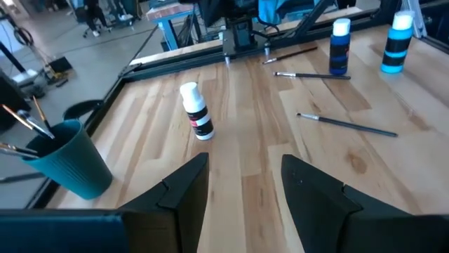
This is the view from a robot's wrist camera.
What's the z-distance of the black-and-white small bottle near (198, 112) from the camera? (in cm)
35.9
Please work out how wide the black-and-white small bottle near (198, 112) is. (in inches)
1.3
